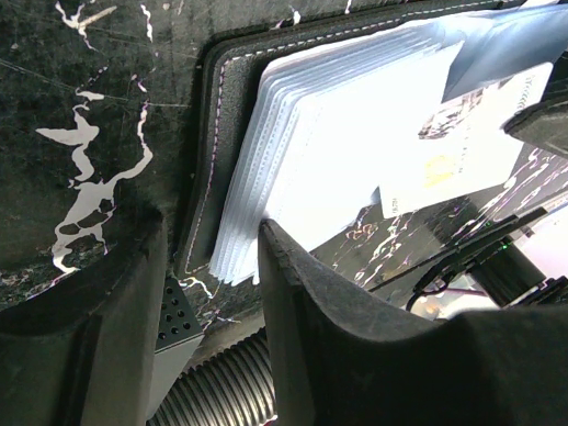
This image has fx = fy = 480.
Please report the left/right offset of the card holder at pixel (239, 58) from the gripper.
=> 0.8 cm right.
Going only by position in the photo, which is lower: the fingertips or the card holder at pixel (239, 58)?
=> The fingertips.
